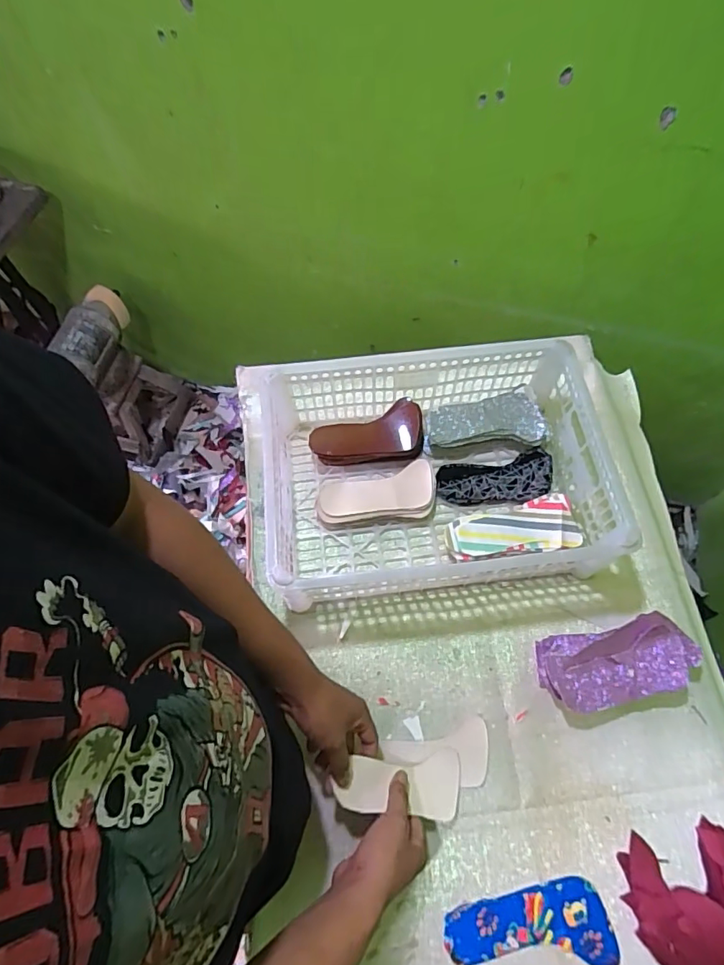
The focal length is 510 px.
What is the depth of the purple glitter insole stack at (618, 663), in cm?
64.2
